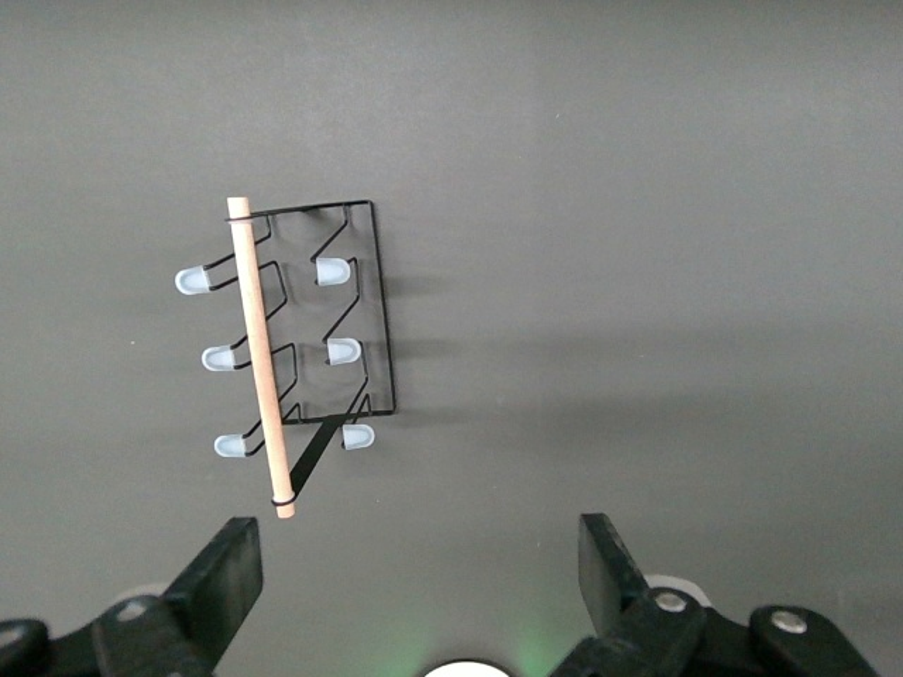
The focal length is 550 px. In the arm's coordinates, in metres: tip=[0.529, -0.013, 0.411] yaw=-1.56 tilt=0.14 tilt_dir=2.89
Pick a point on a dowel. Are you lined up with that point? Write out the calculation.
Dowel: at (240, 210)
Where the gripper would land: (460, 314)
Gap right in the picture ~ -0.144 m
Gap up in the picture ~ 0.107 m
Picture right, in the arm's axes = (cos(yaw), sin(yaw)) = (cos(-1.56), sin(-1.56)) = (0.011, -1.000)
Picture up, in the arm's axes = (-sin(yaw), cos(yaw)) = (1.000, 0.011)
Move = gap right * picture right + gap up * picture up = -0.144 * (0.011, -1.000) + 0.107 * (1.000, 0.011) = (0.105, 0.145) m
Target = tip + move = (0.529, -0.013) + (0.105, 0.145) = (0.634, 0.132) m
Distance to move = sqrt(0.105**2 + 0.145**2) = 0.179 m
Lined up (within 0.02 m)? 0.179 >= 0.02, so no
